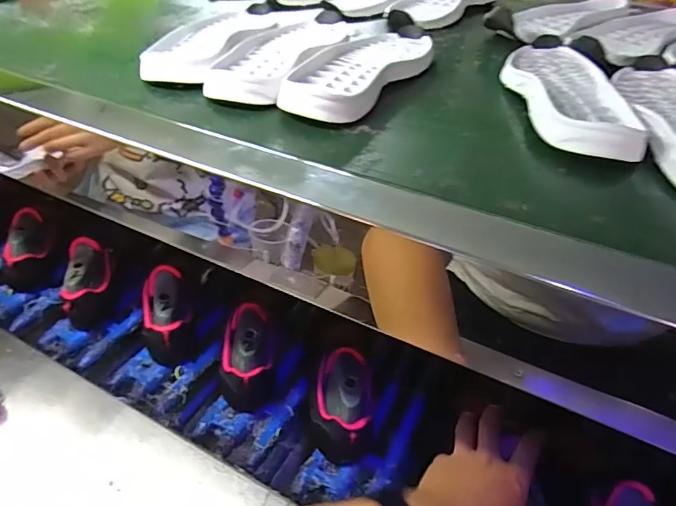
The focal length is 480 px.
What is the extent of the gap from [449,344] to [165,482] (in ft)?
1.058

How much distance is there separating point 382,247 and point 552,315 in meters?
0.415

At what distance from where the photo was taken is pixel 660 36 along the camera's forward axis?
56.9 centimetres

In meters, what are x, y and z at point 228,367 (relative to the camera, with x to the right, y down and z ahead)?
(-0.132, 0.138, 0.577)

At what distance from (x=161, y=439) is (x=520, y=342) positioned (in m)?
0.630

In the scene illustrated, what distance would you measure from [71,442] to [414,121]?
509mm

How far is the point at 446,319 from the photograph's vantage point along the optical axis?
45.0 centimetres

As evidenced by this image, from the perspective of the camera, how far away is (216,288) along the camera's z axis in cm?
71.1

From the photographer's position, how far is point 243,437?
0.579 metres

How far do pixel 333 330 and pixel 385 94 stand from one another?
0.318 metres

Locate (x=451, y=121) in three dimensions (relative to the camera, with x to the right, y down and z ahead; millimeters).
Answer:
(95, -110, 401)

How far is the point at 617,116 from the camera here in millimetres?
391

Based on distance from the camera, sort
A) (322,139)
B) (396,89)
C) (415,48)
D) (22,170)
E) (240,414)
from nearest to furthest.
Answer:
(322,139) → (396,89) → (415,48) → (240,414) → (22,170)

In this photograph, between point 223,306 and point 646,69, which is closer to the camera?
point 646,69

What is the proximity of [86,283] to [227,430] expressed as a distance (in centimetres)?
28.7

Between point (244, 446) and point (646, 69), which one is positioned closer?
point (646, 69)

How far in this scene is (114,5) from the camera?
116.4 centimetres

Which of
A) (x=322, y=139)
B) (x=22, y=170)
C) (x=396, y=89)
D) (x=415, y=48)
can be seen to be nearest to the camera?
(x=322, y=139)

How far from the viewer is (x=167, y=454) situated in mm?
520

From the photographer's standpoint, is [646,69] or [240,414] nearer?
[646,69]

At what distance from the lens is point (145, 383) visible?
2.068 ft

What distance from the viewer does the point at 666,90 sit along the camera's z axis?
1.464 ft

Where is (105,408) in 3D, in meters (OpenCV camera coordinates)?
(-0.271, 0.182, 0.556)
